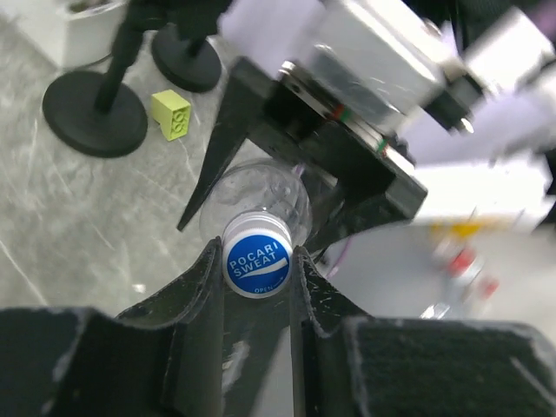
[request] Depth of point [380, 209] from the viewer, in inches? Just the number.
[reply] 6.6
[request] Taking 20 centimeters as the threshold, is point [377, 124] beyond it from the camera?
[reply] no
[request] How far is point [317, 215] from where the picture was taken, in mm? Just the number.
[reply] 211
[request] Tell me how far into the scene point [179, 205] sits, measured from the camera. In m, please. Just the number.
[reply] 0.426
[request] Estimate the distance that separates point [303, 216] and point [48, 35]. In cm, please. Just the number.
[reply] 36.5
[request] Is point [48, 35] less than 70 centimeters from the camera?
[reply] yes
